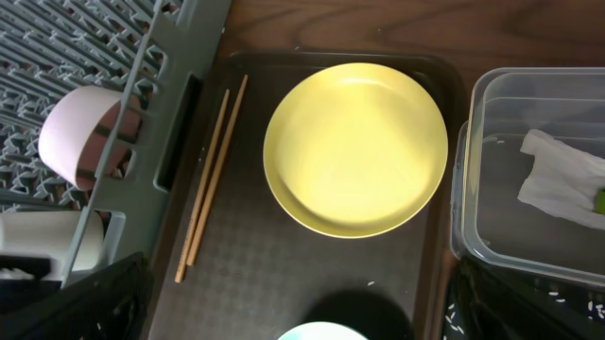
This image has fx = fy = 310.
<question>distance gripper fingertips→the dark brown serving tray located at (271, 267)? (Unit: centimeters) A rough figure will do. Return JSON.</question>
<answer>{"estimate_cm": 24}</answer>
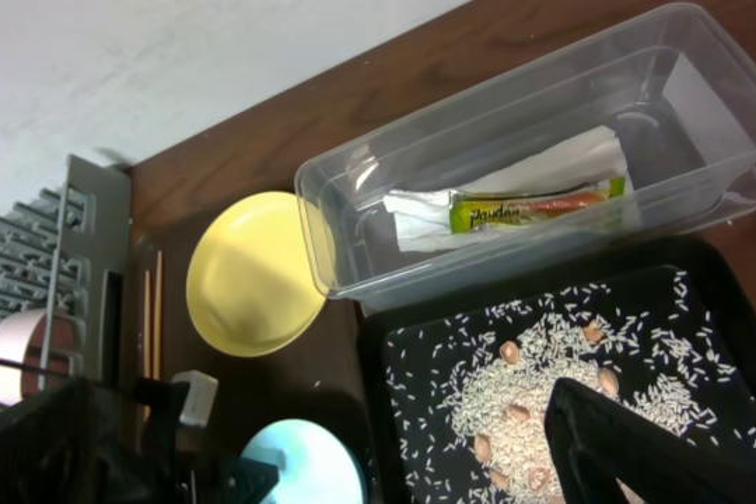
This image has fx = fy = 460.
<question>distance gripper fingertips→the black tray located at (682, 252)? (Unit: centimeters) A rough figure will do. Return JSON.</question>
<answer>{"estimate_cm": 37}</answer>
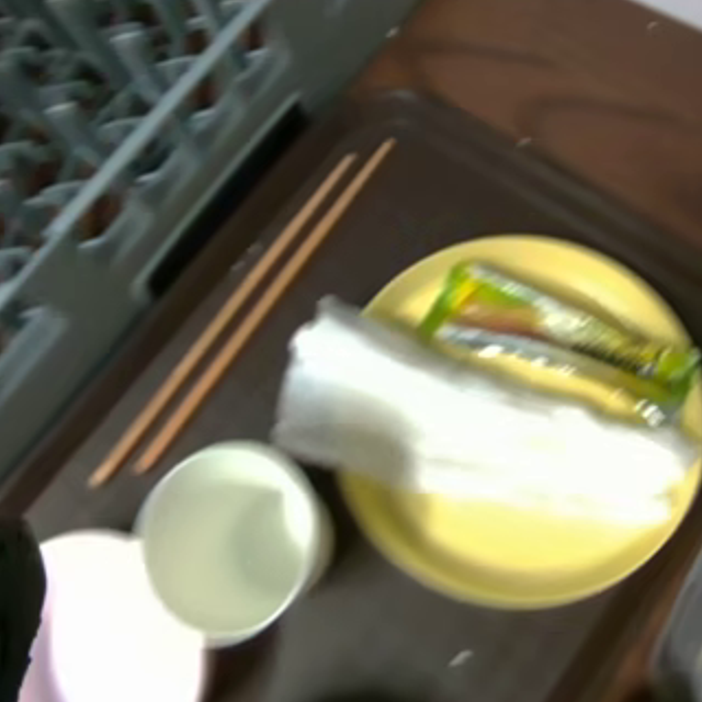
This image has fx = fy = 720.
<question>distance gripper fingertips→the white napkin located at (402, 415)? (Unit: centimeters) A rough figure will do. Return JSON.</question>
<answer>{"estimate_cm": 27}</answer>
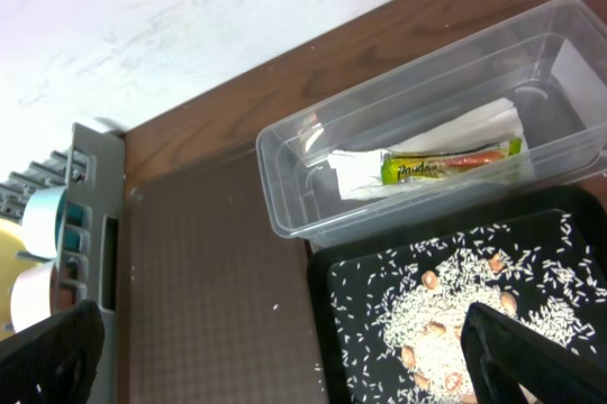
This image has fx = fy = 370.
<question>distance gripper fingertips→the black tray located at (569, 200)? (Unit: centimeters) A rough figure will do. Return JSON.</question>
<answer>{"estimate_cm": 37}</answer>
